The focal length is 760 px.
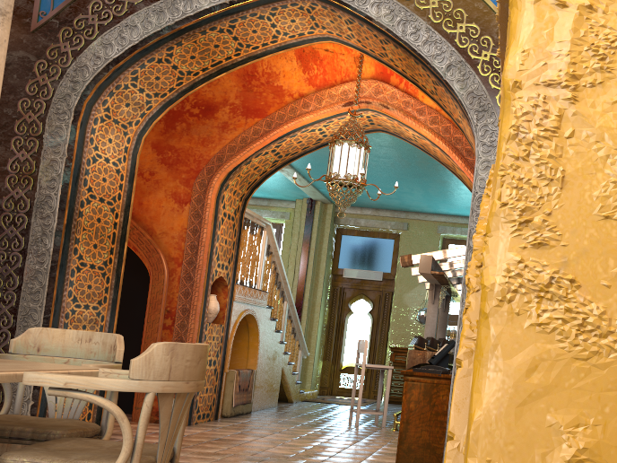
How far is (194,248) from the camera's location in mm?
10754

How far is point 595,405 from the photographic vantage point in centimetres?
88

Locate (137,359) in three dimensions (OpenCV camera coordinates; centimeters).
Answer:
(-67, 53, 338)

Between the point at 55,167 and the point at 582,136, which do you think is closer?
the point at 582,136

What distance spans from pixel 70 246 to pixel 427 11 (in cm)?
384

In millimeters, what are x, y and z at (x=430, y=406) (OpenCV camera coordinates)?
(1051, 1540, 6641)

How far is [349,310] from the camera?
18.3m

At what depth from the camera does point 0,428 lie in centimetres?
427

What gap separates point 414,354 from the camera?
1104cm

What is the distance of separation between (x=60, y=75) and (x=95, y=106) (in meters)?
0.36

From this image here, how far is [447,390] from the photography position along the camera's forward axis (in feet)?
21.7

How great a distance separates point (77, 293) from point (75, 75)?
1.96 metres

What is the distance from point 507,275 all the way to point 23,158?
24.3 ft

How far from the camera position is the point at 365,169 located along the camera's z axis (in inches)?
371

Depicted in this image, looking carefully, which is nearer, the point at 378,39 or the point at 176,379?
the point at 176,379

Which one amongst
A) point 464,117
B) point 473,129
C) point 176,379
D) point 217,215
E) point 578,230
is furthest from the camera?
point 217,215

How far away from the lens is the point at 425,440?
6603 mm

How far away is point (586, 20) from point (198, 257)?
32.4ft

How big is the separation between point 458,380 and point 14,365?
316 centimetres

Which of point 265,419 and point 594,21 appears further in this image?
point 265,419

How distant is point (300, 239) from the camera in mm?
18014

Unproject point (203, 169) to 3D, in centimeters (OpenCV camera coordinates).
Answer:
(-133, -79, 1092)

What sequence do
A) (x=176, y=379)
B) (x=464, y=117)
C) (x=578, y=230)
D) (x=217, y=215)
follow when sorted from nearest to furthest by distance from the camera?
(x=578, y=230) → (x=176, y=379) → (x=464, y=117) → (x=217, y=215)
